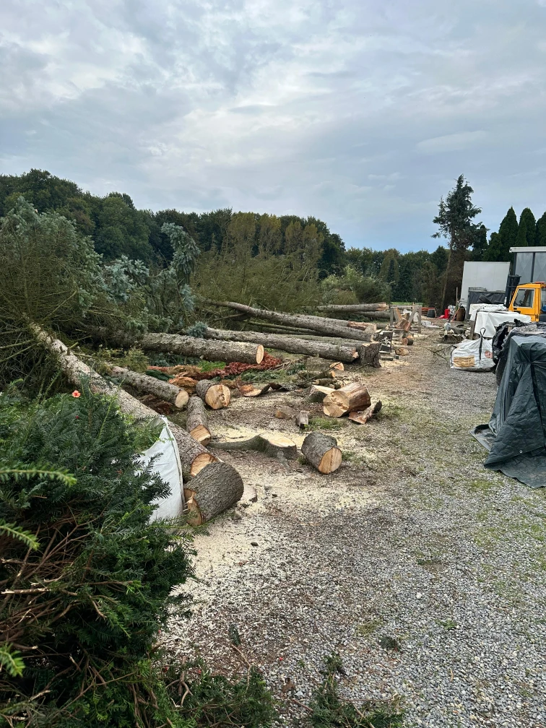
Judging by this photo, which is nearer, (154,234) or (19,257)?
(19,257)

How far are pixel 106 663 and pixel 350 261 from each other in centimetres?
4881

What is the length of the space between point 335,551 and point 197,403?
12.9ft

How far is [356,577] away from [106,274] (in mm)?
8978

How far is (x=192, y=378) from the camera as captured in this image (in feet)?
31.1

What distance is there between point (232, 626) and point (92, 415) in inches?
69.5

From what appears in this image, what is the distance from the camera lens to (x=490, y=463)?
5.60 metres

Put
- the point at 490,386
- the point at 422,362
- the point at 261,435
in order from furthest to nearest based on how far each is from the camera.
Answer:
the point at 422,362 → the point at 490,386 → the point at 261,435

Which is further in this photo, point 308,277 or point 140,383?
point 308,277

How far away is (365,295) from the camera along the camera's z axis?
92.3 ft

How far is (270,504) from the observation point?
458cm

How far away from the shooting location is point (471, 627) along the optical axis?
117 inches

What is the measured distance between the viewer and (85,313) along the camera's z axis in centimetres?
899

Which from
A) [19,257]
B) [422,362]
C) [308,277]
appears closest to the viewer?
[19,257]

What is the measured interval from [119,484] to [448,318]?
25.0 m

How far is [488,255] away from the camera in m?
32.8

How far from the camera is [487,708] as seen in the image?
2.40 meters

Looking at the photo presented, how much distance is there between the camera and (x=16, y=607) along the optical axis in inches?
52.9

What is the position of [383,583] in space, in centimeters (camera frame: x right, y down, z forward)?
(83, 163, 340)

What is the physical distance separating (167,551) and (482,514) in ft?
12.0

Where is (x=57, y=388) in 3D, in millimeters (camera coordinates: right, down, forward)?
(-3259, 366, 6887)

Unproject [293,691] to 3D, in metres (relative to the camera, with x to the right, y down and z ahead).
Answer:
(0.11, 1.78, 2.48)

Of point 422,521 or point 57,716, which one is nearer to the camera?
point 57,716
